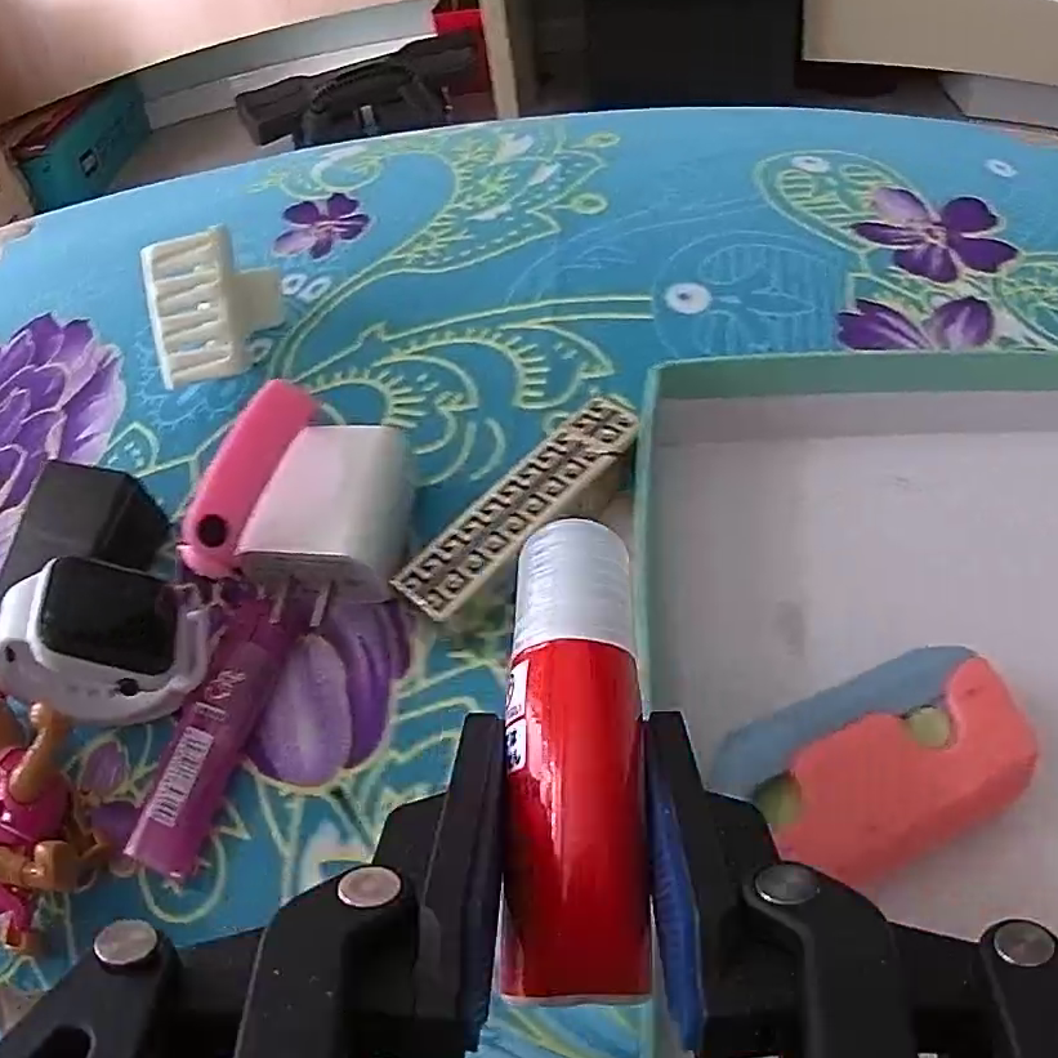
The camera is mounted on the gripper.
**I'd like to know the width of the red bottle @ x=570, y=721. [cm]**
It's about 1.8 centimetres across.

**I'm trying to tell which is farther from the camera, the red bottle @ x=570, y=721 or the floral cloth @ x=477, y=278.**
That would be the floral cloth.

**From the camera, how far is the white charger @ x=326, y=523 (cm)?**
The white charger @ x=326, y=523 sits about 19.5 centimetres away.

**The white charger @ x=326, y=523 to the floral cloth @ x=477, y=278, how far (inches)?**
About 4.8 inches.

